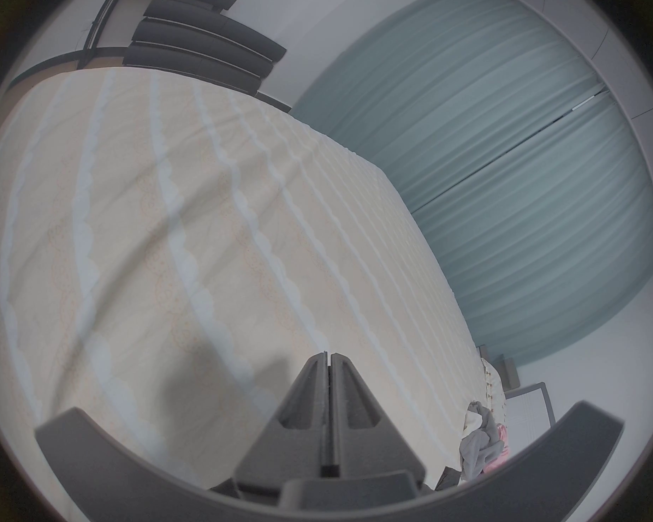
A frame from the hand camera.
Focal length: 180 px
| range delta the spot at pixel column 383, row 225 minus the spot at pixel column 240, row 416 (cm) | 40.4 |
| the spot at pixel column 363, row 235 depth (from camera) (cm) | 36.2 |
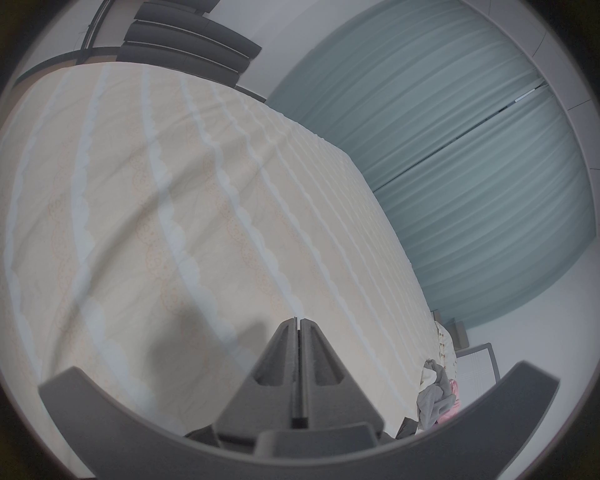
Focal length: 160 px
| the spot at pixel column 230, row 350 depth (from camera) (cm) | 10.6 |
